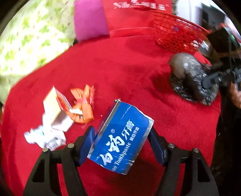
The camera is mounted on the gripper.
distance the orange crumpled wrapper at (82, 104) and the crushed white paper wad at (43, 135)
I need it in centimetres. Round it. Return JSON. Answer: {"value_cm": 11}
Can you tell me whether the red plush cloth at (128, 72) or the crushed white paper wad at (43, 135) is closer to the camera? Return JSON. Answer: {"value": "crushed white paper wad"}
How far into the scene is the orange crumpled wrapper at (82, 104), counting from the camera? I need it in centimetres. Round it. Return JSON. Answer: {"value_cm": 15}
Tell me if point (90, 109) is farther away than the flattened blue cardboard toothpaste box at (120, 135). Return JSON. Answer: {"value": true}
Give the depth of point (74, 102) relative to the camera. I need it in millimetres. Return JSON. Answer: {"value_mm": 195}
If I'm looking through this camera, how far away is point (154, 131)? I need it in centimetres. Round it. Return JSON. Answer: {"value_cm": 10}
